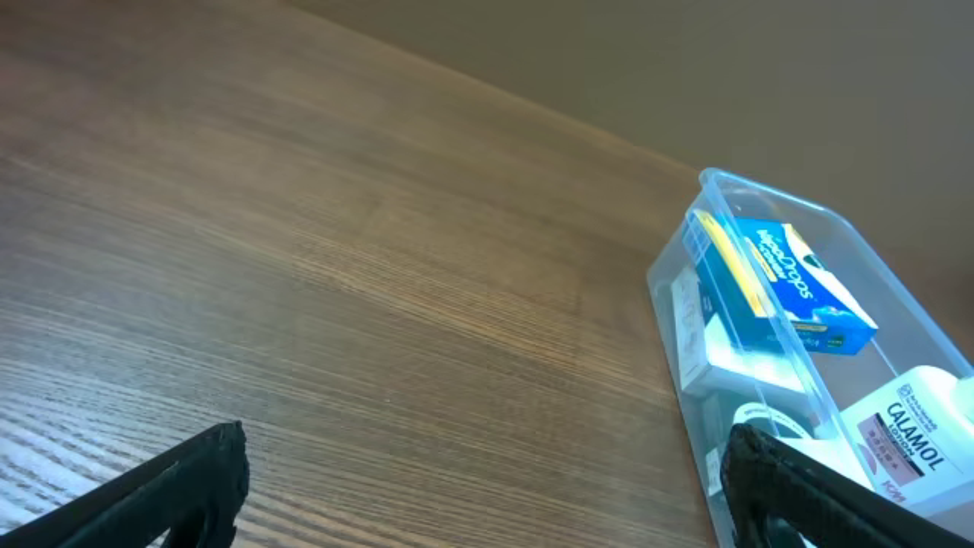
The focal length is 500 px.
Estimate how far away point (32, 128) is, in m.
0.306
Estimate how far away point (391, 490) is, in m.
0.226
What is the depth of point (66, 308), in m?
0.235
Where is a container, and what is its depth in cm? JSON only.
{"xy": [779, 387], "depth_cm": 27.0}
